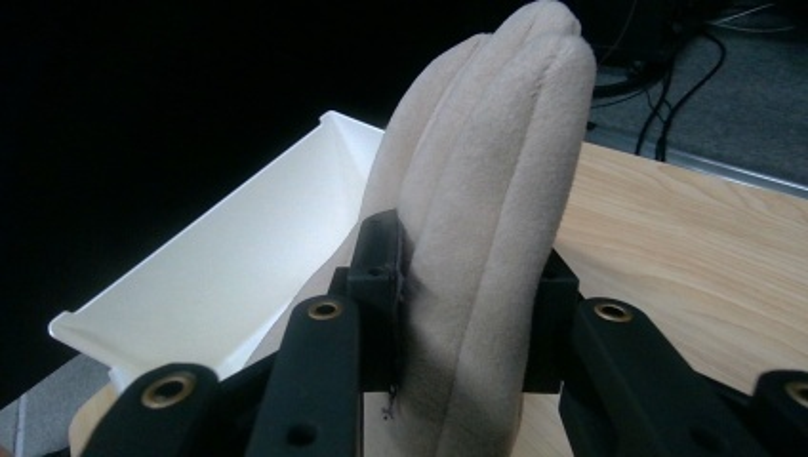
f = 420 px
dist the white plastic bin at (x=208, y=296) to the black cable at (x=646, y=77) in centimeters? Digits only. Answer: 159.3
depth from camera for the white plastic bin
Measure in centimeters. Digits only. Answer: 38.3
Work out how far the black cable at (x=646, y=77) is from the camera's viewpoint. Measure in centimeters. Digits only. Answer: 144.1
